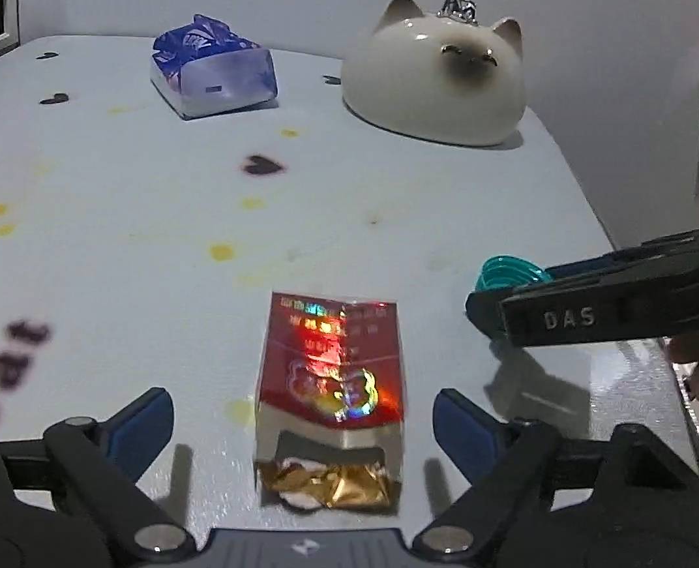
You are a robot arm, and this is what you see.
The camera sees the surface at (95, 373) at a depth of 181 millimeters.
Measured from the camera, the surface at (652, 71) is 504 millimeters away.
Of the surface at (698, 85) and the surface at (70, 454), the camera is closer to the surface at (70, 454).
The distance between the lens and the surface at (5, 117) is 337 millimeters.
The surface at (443, 102) sits 379 millimeters from the camera.
